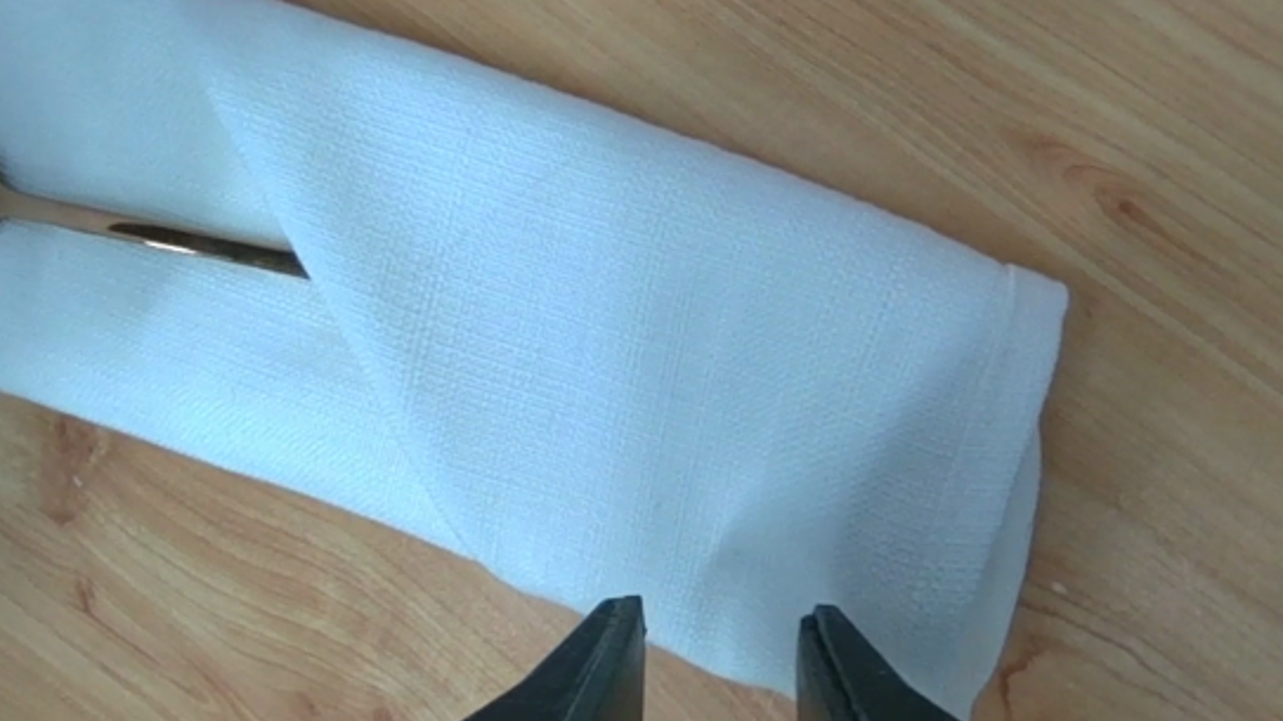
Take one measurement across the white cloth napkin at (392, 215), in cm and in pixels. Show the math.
True size ≈ 8.2 cm
Opposite edges: (290, 486), (453, 57)
Size in the image = √((453 - 290)² + (486 - 57)²) = 459 px
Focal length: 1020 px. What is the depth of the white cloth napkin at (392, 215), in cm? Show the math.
Distance = focal length × true size / size in the image = 1020 × 8.2 / 459 = 18.2 cm
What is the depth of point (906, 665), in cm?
16.0
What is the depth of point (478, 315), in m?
0.171
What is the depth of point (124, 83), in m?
0.184
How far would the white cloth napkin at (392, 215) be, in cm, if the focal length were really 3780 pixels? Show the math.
Distance = focal length × true size / size in the image = 3780 × 8.2 / 459 = 67.5 cm
